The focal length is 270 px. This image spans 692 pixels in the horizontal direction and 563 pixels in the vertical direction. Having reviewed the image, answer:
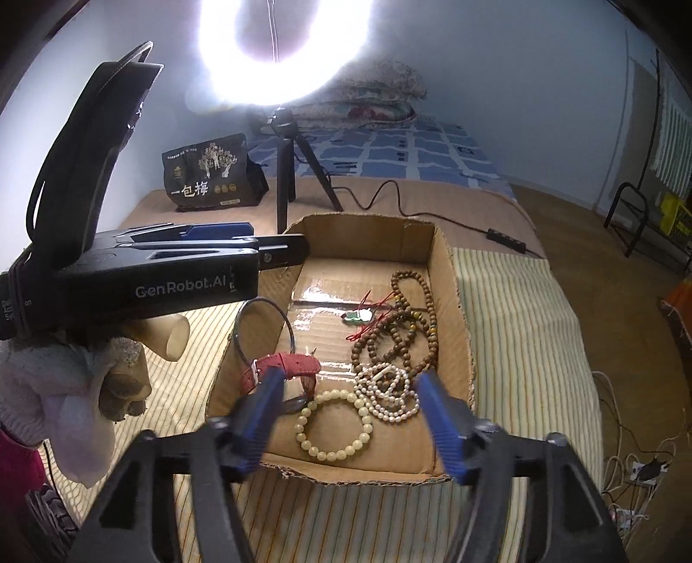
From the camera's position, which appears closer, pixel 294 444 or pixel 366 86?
pixel 294 444

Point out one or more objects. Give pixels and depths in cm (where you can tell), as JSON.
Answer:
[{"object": "red strap watch", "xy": [286, 368]}, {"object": "cardboard box", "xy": [450, 303], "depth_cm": 21.7}, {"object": "pale bead bracelet", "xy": [333, 422]}, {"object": "ring light", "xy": [280, 47]}]

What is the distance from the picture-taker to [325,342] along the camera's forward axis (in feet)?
0.806

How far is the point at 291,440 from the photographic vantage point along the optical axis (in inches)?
7.27

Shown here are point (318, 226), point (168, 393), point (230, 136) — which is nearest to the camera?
point (168, 393)

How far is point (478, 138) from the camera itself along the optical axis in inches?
46.56

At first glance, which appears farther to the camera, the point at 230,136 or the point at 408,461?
the point at 230,136

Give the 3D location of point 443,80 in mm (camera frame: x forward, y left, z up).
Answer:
(981, -498, 1132)

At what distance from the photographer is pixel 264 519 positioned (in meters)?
0.143

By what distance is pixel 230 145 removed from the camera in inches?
15.15

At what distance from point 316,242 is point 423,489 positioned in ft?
0.906

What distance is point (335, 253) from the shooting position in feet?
1.043

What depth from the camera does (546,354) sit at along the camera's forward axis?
0.216 m

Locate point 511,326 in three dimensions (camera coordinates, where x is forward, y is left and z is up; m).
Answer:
(0.244, -0.174, -0.031)

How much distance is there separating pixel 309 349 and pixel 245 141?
37.6cm

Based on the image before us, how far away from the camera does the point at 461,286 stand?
0.287 m

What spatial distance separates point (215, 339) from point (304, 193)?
0.334 meters

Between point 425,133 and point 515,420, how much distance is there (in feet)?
3.457
